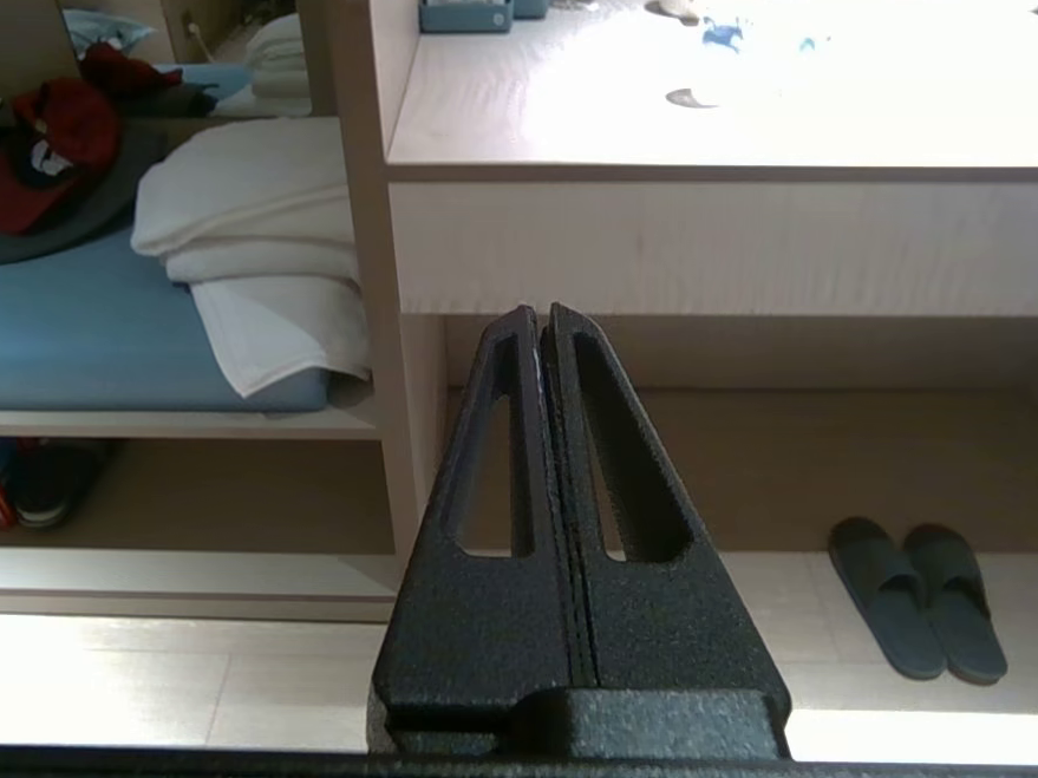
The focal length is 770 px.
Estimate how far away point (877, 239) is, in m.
0.71
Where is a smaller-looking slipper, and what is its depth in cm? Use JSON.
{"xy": [876, 573], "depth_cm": 116.1}
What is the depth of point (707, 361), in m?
1.48
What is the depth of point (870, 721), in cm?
104.9
